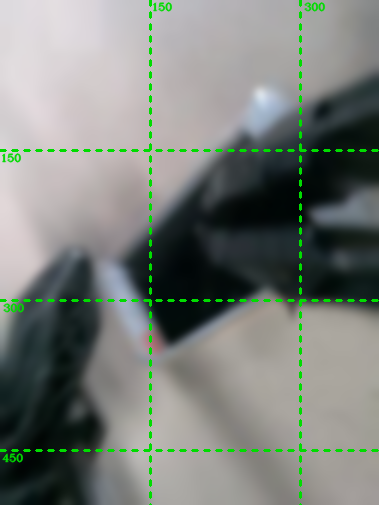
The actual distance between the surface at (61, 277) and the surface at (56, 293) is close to 6 mm.
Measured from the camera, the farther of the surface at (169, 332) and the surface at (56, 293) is the surface at (169, 332).
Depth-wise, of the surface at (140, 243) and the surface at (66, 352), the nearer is the surface at (66, 352).
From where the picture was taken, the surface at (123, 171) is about 150 mm away.
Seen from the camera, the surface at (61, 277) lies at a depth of 101 mm.
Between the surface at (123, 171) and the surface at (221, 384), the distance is 107 mm.
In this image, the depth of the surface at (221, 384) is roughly 133 mm.
